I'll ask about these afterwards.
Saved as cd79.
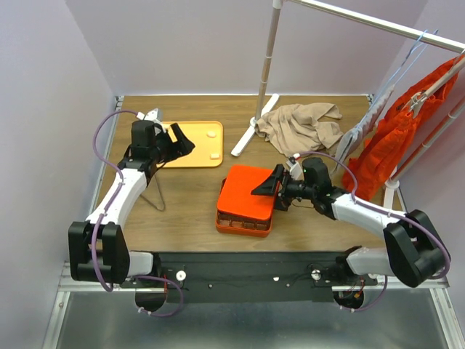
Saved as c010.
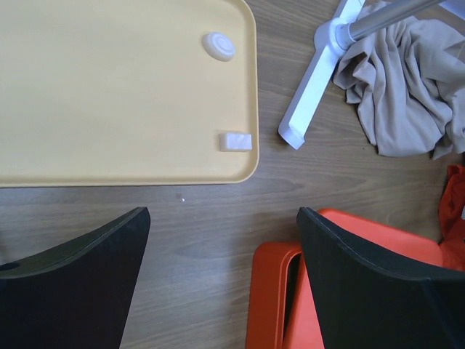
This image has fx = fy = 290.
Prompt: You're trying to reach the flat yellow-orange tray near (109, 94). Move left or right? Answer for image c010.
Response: left

